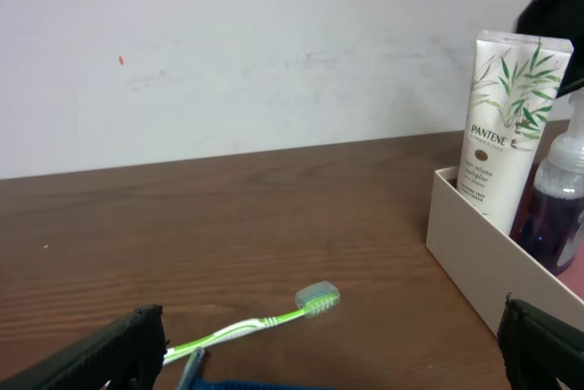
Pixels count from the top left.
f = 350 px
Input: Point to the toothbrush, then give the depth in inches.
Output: (264,321), 12 inches
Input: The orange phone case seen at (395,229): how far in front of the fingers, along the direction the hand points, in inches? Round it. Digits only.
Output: No orange phone case in this image.
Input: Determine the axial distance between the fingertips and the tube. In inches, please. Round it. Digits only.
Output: 7
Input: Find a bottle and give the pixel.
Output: (561,195)
